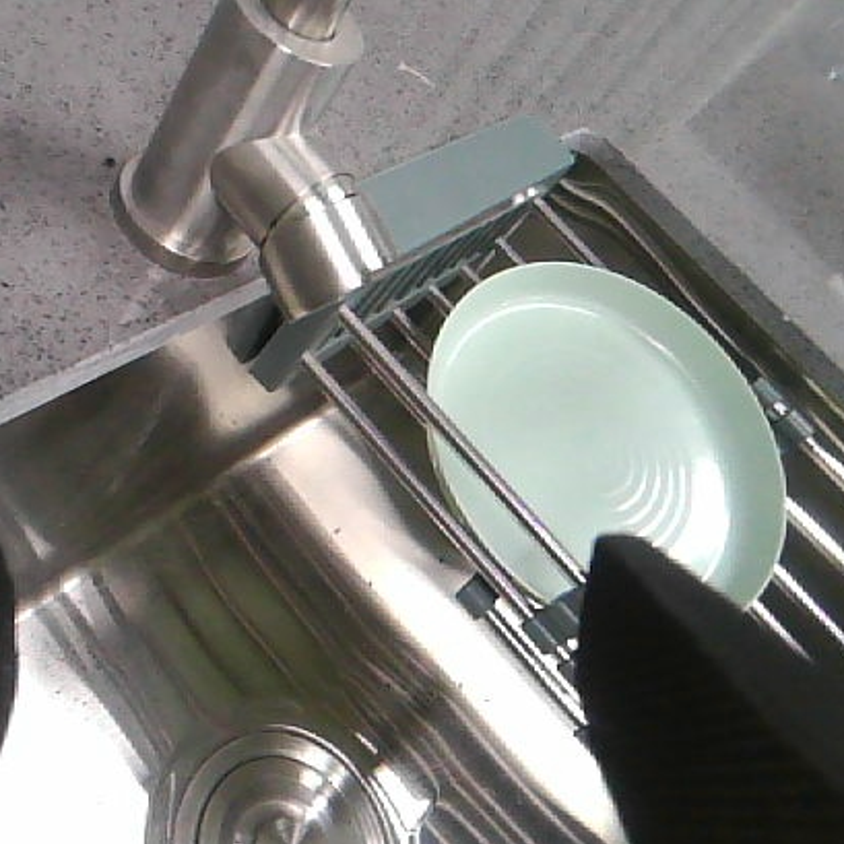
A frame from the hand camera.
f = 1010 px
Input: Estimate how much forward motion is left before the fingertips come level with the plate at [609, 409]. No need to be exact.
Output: 0.35 m.
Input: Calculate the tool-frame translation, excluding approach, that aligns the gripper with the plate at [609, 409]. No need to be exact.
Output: Go 0.15 m right and 0.13 m down.
